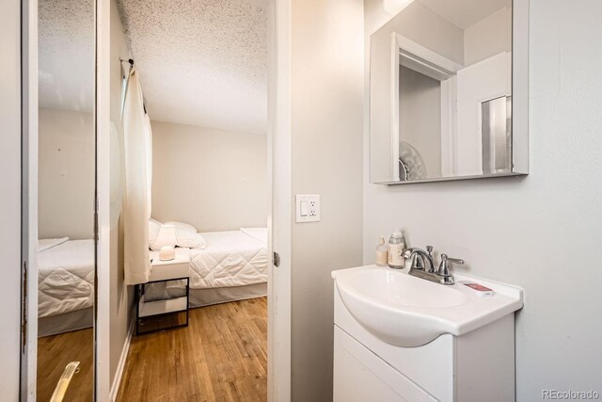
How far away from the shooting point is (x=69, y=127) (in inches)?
29.0

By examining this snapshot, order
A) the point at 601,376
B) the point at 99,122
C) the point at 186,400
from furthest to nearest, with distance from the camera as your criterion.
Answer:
the point at 186,400
the point at 99,122
the point at 601,376

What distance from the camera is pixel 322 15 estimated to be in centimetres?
110

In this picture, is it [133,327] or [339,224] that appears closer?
[339,224]

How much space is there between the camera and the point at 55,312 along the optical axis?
0.63 metres

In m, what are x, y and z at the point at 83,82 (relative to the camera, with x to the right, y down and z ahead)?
(-0.81, -0.44, 0.86)

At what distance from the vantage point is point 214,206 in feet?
13.2

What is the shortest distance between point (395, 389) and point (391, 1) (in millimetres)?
1523

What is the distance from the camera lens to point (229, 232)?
3.95m

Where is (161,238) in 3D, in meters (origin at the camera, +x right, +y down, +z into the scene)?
(-1.54, 0.41, 2.54)

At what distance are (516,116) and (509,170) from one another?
0.16 metres

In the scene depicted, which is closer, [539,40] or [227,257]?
[539,40]

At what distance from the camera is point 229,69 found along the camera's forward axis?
2.23 metres

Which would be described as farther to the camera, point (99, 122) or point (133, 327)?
point (133, 327)

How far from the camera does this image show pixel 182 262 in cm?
224

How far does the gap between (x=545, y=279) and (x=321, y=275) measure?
0.75 metres

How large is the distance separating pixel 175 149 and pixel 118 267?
8.76ft

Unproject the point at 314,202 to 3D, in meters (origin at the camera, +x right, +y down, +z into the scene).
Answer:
(0.06, 0.01, 1.08)

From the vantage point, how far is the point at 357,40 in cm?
122

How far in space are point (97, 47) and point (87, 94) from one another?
0.97ft

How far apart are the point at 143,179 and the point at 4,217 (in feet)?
5.43

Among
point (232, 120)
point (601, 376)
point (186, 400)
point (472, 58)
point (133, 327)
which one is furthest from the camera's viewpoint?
point (232, 120)

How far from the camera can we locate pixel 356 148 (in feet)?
4.00
